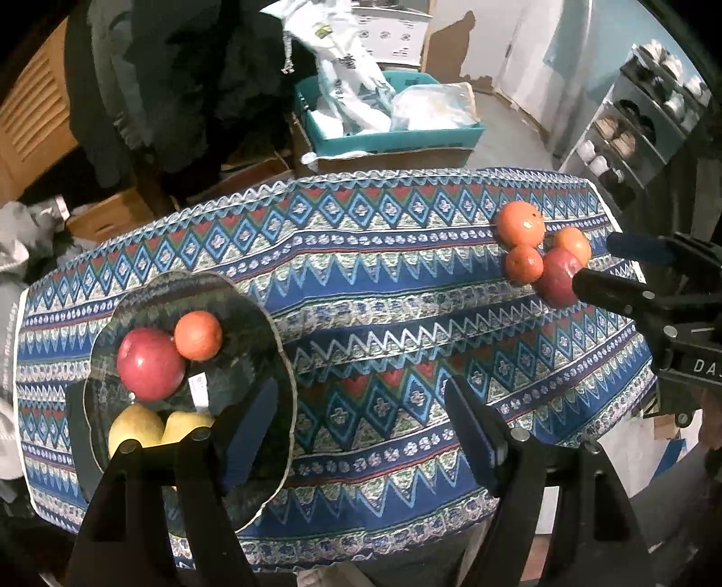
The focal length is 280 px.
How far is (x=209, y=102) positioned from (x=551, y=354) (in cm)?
70.3

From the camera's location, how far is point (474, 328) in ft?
0.90

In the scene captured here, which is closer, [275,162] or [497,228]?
[497,228]

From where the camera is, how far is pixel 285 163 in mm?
614

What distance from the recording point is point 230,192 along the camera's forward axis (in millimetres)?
629

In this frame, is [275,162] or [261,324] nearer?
[261,324]

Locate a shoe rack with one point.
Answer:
[632, 127]

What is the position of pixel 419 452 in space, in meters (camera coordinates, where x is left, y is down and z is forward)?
(-0.050, 0.123, 0.205)

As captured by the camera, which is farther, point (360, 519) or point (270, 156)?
point (270, 156)

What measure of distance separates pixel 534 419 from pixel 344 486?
7.90 inches

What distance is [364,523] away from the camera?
0.17 m

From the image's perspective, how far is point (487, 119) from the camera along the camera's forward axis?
3.701 feet

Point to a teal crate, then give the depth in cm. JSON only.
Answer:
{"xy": [393, 136], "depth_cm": 41.1}

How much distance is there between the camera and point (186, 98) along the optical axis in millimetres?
298

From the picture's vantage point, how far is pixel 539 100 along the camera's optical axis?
1.05 m

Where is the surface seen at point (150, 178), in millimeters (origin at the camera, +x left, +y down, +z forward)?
(575, -346, 540)

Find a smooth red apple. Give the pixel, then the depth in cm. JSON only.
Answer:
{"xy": [151, 364], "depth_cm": 18.6}

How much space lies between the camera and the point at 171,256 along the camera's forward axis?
272 millimetres

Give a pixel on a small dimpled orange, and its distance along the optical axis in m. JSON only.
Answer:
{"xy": [199, 335], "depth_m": 0.213}

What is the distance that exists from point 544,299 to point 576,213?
9.11 inches

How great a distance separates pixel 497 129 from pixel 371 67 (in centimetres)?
103.1
